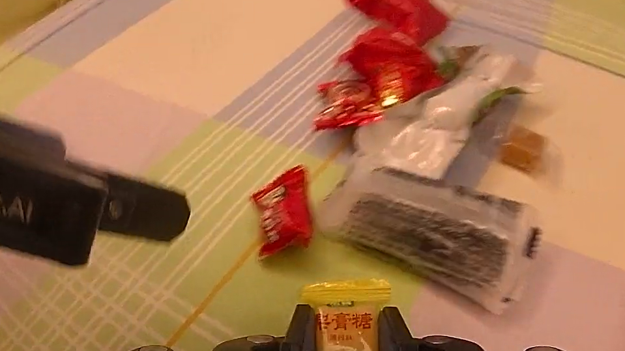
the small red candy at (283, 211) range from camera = 7.6 in
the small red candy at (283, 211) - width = 0.8 in
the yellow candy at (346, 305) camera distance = 5.5 in
